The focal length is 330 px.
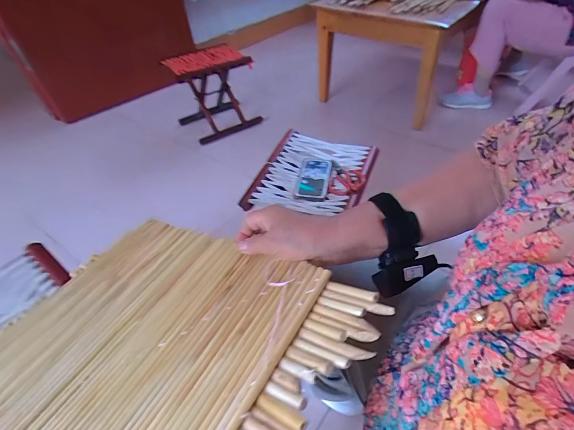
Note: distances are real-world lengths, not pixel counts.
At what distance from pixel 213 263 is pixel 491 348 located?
0.316 metres

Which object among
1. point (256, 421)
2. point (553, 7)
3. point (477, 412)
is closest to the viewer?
point (477, 412)

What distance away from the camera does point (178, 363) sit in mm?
323

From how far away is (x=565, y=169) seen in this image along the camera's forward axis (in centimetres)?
20.1

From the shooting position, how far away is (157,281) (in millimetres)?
440

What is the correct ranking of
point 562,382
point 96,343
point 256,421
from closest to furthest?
1. point 562,382
2. point 256,421
3. point 96,343

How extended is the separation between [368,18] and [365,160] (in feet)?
2.465

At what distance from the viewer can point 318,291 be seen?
30.5 cm

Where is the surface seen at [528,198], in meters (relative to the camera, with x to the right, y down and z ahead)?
(0.164, -0.011, 0.207)

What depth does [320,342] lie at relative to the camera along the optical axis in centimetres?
27.4

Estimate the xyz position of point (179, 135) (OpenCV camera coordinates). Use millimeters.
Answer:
(-531, -401, 1731)

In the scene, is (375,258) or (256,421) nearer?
(256,421)

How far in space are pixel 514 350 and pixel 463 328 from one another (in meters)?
0.047

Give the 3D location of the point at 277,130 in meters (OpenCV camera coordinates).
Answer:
(-0.043, -0.468, 1.847)

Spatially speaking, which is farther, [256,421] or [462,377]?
[256,421]

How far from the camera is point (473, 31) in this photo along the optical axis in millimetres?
1526

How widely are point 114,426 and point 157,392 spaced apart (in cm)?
4.3

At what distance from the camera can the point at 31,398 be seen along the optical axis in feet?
1.249

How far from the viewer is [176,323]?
365 millimetres

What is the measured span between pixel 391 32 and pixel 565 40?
2.524 ft

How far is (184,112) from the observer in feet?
6.839

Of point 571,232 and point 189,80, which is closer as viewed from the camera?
point 571,232

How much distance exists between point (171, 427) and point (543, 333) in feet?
0.910
